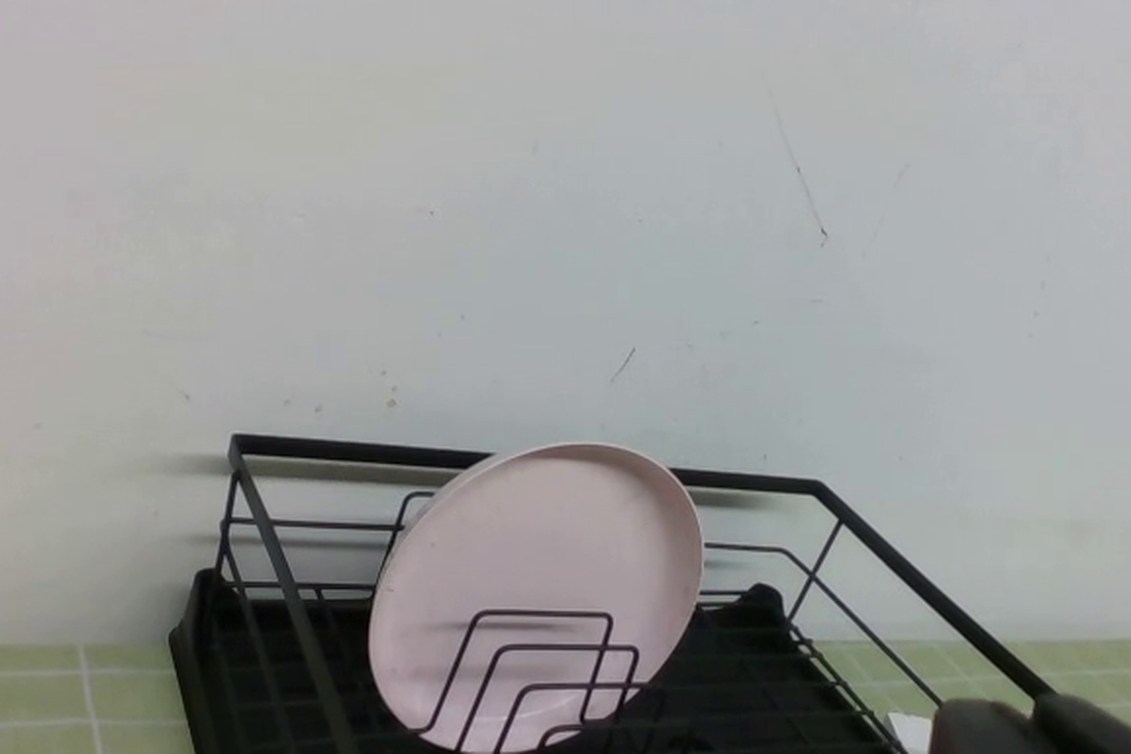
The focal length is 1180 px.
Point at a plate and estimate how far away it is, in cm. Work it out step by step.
Position in the image: (587, 529)
Edges: (406, 724), (661, 469)
Size in the image = sqrt((661 - 406)^2 + (724 - 469)^2) = 361 px
Physical size: about 18.7 cm
Depth = focal length * physical size / size in the image = 1180 * 18.7 / 361 = 61.1 cm
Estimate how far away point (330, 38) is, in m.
0.58
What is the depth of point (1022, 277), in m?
0.84
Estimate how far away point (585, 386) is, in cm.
74.4
